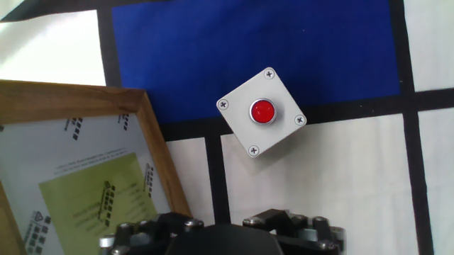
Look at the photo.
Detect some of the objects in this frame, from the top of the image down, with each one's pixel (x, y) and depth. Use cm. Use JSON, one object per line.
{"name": "wooden picture frame", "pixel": [20, 101], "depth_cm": 23.0}
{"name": "white red button box", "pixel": [260, 112], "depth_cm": 33.3}

